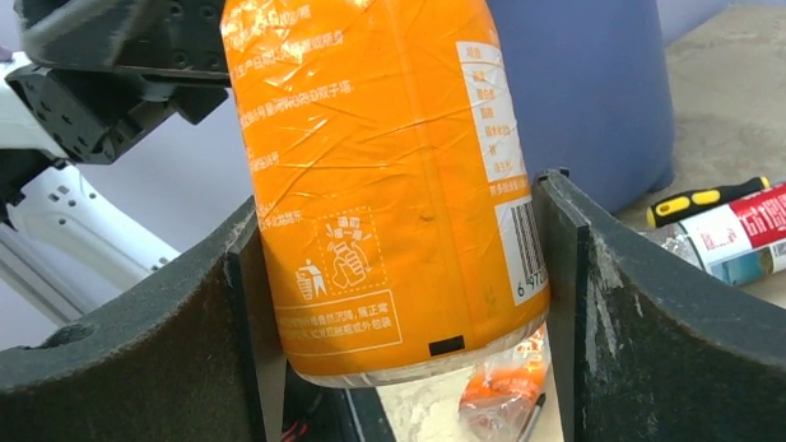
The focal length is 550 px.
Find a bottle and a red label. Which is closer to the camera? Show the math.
Bottle: at (407, 273), depth ≈ 11.7 cm
Red label: at (781, 212), depth ≈ 37.5 cm
Depths: 11.7 < 37.5
Closer: bottle
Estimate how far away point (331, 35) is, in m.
0.114
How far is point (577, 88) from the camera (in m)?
0.469
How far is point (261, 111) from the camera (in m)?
0.120
